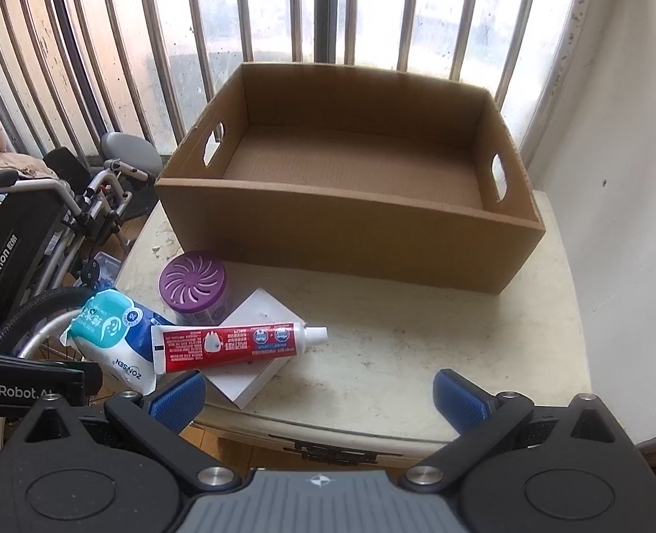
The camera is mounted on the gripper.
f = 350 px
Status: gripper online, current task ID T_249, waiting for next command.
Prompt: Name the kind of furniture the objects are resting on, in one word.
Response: table

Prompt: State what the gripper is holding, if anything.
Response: nothing

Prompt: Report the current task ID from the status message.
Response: T_249

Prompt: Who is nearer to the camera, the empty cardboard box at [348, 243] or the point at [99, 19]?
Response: the empty cardboard box at [348, 243]

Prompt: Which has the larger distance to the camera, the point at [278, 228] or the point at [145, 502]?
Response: the point at [278, 228]

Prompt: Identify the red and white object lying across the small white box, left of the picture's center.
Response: a tube with a white cap

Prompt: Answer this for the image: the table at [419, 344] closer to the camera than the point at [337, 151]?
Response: yes

